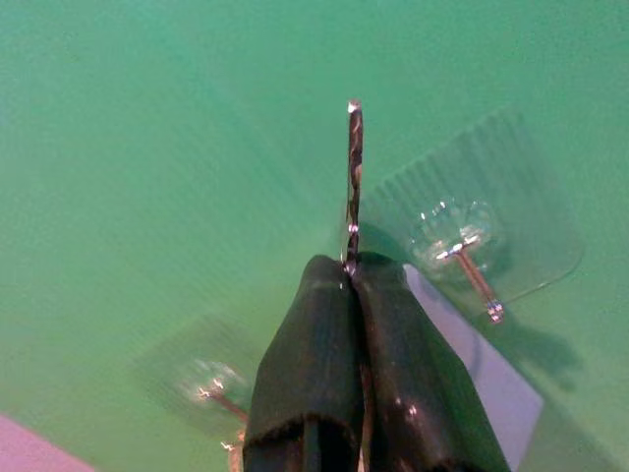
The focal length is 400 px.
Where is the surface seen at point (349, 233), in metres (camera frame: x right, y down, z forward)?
(0.008, -0.001, 0.104)

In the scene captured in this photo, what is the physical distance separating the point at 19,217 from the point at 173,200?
45mm

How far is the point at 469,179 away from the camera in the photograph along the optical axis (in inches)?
3.82

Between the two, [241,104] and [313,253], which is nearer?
[241,104]

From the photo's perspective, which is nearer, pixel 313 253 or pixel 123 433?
pixel 313 253

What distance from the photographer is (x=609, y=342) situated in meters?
0.124

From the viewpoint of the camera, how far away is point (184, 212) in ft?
0.349

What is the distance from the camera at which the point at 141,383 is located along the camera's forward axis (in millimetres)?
149

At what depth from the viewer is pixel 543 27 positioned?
0.079 meters

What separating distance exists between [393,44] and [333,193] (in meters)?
0.036

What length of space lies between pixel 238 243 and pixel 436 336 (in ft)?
0.204

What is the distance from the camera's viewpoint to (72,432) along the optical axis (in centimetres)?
17.3

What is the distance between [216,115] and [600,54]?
0.267ft

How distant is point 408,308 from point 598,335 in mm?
87

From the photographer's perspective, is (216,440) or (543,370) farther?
(216,440)

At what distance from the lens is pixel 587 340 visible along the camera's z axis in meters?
0.124

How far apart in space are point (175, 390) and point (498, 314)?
0.385 feet

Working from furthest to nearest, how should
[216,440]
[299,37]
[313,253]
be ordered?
[216,440] → [313,253] → [299,37]

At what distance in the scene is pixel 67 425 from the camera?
0.170m

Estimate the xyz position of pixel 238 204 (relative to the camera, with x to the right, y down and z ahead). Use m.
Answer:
(-0.021, -0.008, 0.104)

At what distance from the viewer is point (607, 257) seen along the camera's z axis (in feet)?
0.351

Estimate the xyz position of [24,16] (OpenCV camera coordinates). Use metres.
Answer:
(-0.060, -0.045, 0.082)

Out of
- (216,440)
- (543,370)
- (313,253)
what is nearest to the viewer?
(313,253)
